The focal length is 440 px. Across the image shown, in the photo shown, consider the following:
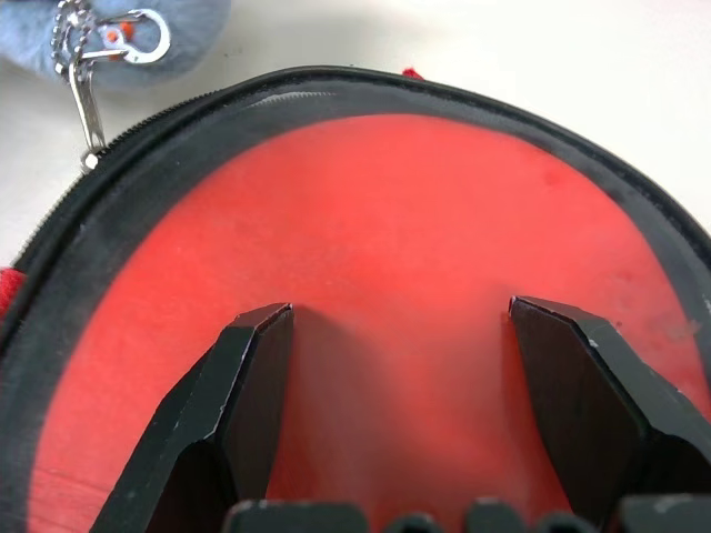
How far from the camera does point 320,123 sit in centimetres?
13.7

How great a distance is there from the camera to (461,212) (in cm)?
12.1

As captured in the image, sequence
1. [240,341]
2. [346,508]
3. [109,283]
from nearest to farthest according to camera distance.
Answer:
[346,508] → [240,341] → [109,283]

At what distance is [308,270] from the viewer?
0.114m

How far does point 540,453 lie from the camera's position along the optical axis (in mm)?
90

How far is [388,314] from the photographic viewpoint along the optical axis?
108mm

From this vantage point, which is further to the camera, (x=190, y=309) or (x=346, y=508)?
(x=190, y=309)

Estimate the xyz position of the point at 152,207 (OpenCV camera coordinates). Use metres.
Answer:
(-0.052, -0.016, 0.116)

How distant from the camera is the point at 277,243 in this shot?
11.7 cm

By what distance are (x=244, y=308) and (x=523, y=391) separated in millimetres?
68

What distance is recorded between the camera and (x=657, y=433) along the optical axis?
0.059 m

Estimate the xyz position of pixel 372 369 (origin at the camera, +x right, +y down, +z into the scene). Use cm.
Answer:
(0.5, 2.4, 10.3)

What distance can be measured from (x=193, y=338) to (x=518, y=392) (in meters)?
0.076

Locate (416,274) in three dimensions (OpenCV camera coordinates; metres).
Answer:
(0.017, 0.002, 0.110)

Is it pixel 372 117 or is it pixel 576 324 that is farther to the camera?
pixel 372 117

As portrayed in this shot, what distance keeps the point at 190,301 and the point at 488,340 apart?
2.85 inches

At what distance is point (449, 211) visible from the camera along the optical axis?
4.74 inches

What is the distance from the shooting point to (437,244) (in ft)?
0.374

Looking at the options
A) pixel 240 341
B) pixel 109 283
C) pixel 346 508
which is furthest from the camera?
pixel 109 283

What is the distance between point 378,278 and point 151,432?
0.214ft

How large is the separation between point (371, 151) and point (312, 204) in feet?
0.083
